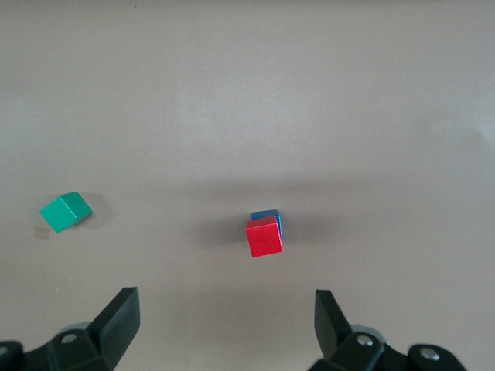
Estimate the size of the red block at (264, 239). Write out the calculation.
Real size ≈ 5.8 cm
Endpoints: (260, 218), (267, 255)
Size in the image = sqrt((267 - 260)^2 + (255 - 218)^2) = 38 px
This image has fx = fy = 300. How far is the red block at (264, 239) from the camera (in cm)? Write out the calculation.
Distance from the camera = focal length * real size / size in the image = 300 * 5.8 / 38 = 45.8 cm
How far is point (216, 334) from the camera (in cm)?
59.3
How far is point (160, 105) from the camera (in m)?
0.532
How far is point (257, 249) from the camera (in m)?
0.464
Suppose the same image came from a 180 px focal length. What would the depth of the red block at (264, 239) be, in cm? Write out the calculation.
Distance from the camera = focal length * real size / size in the image = 180 * 5.8 / 38 = 27.5 cm
